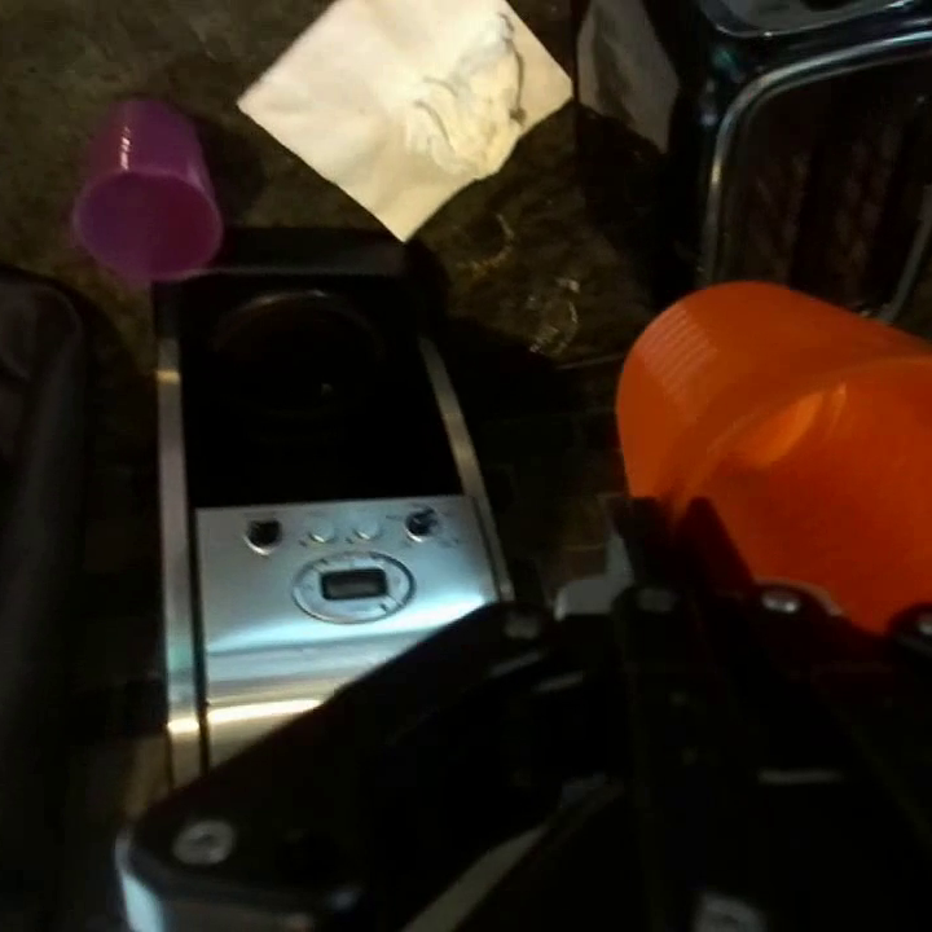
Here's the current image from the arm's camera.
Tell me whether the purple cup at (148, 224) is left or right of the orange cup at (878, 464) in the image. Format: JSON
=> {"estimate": "left"}
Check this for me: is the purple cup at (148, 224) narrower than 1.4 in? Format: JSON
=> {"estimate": false}
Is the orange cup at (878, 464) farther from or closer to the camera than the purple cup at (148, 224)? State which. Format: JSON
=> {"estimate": "closer"}
